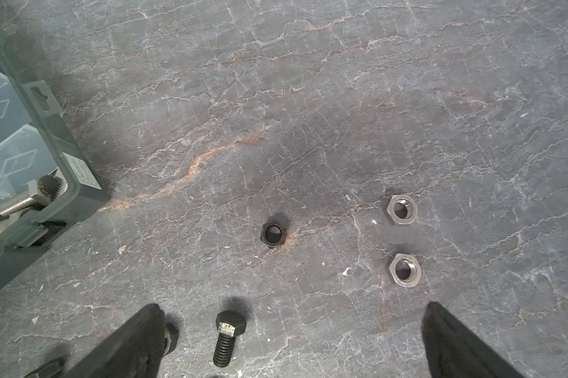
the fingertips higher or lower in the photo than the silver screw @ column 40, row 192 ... lower
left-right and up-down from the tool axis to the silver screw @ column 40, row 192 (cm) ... 22.1 to the left and 3.6 down
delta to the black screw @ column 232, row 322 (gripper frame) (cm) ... 4.5 to the left, 10.3 down and 7.3 forward
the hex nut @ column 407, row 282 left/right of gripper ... right
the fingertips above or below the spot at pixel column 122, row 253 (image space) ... below
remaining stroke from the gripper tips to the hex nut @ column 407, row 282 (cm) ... 9.0
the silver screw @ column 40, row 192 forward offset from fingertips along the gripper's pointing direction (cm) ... 14.4
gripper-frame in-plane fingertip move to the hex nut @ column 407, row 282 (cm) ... 9.3 to the right and 8.3 down
